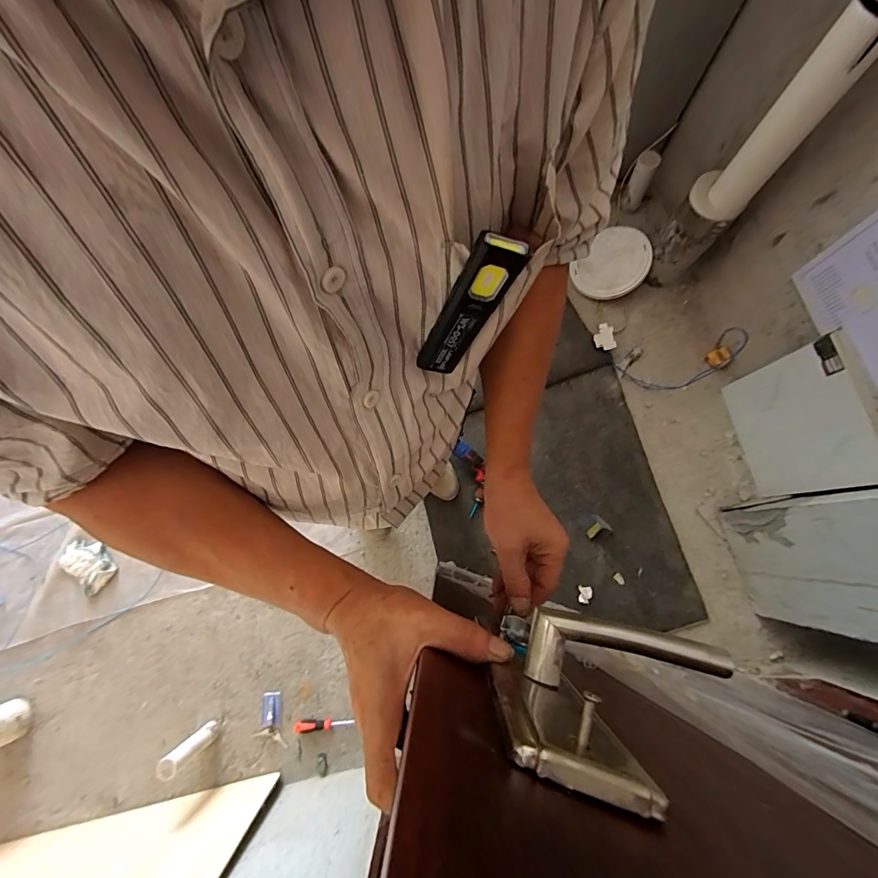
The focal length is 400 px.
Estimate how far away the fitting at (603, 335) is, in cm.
138.7
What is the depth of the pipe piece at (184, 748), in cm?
109.7
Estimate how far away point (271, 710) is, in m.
1.185
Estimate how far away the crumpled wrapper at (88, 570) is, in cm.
128.1
